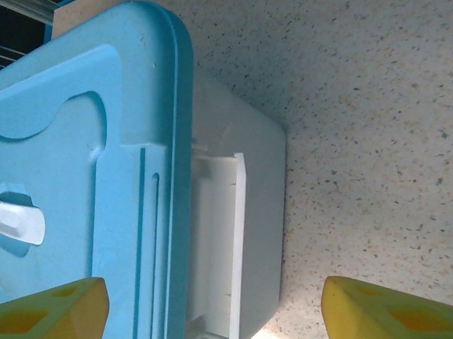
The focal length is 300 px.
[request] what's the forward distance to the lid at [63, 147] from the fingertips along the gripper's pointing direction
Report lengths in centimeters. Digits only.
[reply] 9.5
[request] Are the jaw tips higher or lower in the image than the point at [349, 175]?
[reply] lower
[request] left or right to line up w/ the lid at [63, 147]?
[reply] left
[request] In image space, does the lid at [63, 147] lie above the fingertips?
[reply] yes
